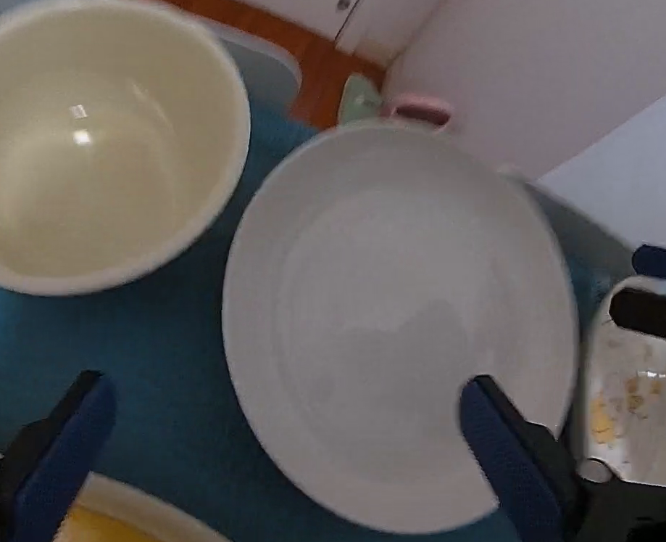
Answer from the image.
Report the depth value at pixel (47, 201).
17.3 cm
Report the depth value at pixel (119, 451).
15.9 cm
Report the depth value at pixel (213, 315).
19.6 cm
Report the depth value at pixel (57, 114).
17.7 cm
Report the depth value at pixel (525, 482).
7.6 cm
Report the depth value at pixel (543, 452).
7.6 cm
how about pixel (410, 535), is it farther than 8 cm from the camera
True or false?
True
